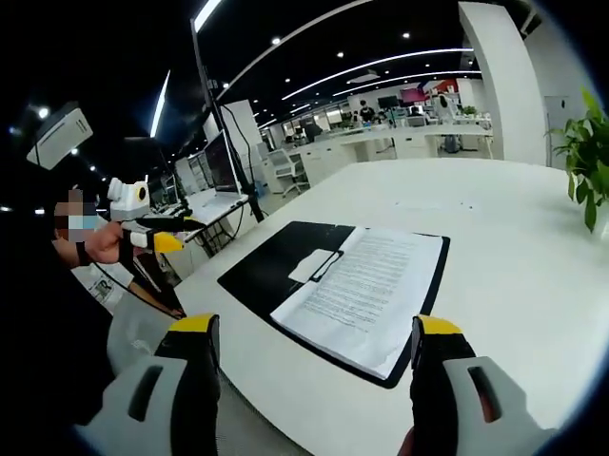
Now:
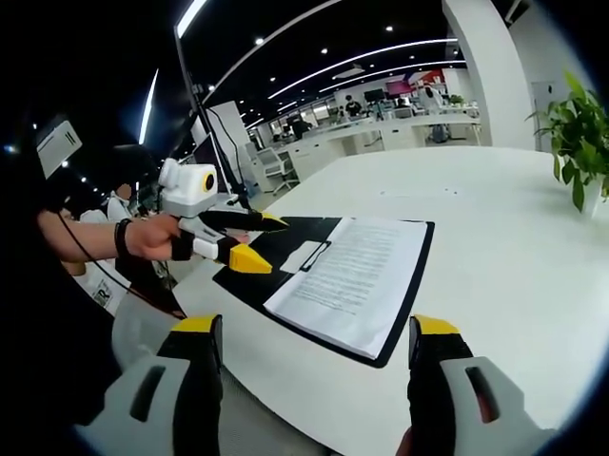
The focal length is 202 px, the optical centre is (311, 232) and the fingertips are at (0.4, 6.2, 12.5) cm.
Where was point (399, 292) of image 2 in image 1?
[413, 309]
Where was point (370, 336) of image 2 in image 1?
[382, 356]
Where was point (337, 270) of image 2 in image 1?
[349, 283]
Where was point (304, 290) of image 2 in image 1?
[315, 302]
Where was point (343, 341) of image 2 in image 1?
[353, 360]
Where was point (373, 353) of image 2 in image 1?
[384, 374]
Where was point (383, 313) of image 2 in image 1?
[396, 331]
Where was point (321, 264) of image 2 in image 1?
[332, 275]
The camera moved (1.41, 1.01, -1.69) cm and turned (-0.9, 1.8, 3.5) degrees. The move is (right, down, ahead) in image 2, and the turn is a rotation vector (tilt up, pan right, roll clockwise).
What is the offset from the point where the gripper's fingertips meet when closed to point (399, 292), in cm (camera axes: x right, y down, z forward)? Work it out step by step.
Match in image 1: (413, 309)
Lens distortion: too large to triangulate
Depth ≈ 26.9 cm
Right of the camera ≈ 12.9 cm
Down from the camera ≈ 8.9 cm
Offset = (right, down, depth) - fingertips = (12.9, 8.9, 26.9) - (0.4, 6.2, 12.5) = (12.5, 2.7, 14.4) cm
Would the fingertips close on that exact spot? no
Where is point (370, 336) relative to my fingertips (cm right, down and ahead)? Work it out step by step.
Match in image 1: (382, 356)
Lens distortion: too large to triangulate
Depth ≈ 22.4 cm
Right of the camera ≈ 7.5 cm
Down from the camera ≈ 13.3 cm
Offset = (right, down, depth) - fingertips = (7.5, 13.3, 22.4) - (0.4, 6.2, 12.5) = (7.1, 7.1, 9.9) cm
Would the fingertips close on that exact spot? no
